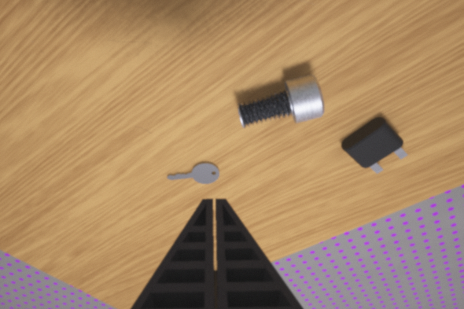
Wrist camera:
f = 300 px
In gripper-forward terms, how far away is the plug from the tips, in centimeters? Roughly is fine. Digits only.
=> 11
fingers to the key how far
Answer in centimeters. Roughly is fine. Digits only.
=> 15
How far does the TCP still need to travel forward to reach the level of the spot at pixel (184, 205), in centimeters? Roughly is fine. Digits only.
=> 13
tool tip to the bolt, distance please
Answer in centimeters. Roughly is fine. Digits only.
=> 11
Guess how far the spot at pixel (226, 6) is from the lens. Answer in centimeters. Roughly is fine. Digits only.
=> 19
